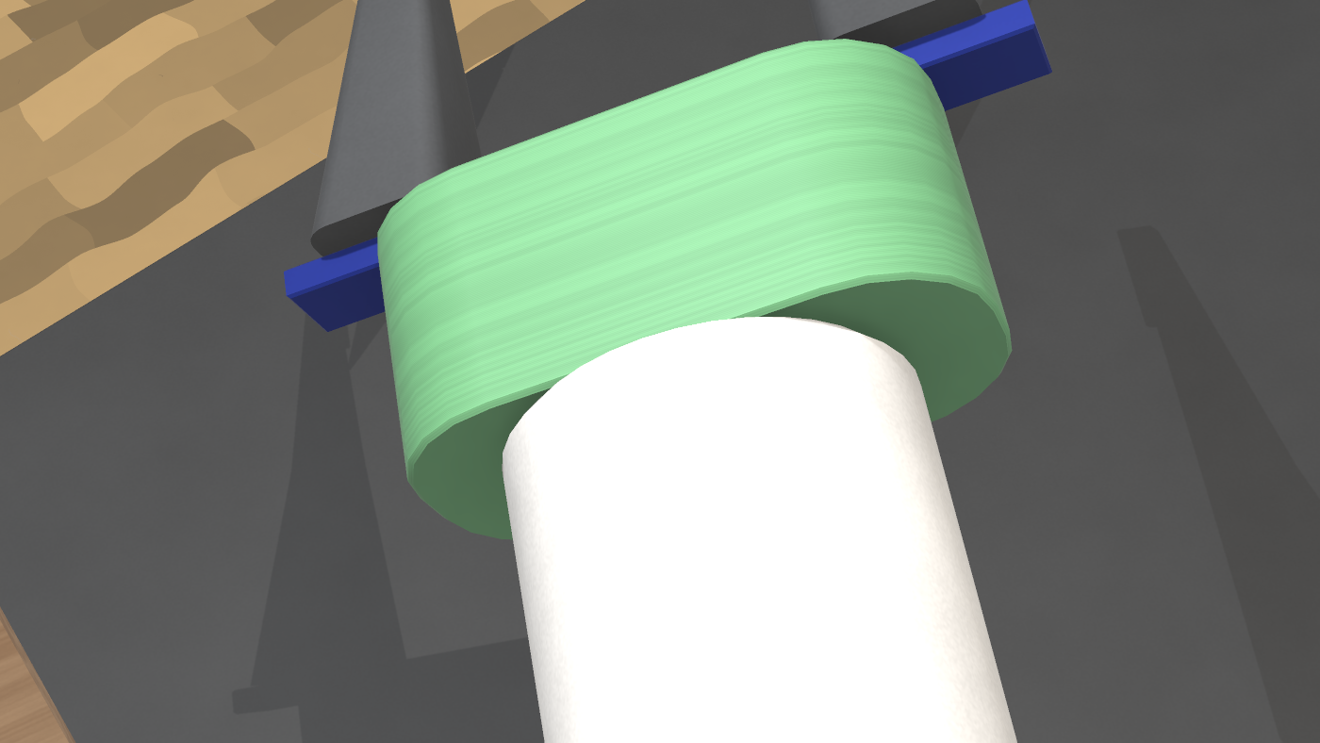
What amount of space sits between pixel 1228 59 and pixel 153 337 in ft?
1.10

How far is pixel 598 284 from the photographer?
1.081 ft

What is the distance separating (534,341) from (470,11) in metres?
1.52

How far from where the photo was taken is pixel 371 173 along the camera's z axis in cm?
37.1

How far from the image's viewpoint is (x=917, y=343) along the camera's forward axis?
0.33m

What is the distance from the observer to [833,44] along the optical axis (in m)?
0.34

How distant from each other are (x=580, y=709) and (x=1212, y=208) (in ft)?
1.28

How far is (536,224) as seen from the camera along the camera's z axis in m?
0.34

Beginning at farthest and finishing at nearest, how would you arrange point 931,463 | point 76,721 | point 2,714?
point 76,721 > point 2,714 > point 931,463

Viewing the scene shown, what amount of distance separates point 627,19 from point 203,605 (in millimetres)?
237

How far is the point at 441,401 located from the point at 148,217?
1417 mm

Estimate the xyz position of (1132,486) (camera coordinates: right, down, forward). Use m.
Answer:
(0.127, 0.031, 0.582)

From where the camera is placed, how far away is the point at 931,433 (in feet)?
1.08

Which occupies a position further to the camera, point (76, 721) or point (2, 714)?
point (76, 721)

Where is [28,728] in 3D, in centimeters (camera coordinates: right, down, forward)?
(-13.3, 7.5, 45.8)

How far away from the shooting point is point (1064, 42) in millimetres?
677

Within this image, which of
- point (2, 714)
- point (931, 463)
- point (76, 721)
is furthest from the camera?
point (76, 721)

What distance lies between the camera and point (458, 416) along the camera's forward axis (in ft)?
1.08

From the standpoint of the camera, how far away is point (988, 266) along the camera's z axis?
1.109ft

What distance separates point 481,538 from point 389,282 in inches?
9.14

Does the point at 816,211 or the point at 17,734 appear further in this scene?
the point at 17,734

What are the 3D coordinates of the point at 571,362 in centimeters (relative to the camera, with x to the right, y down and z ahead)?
(-1.3, -0.1, 32.5)
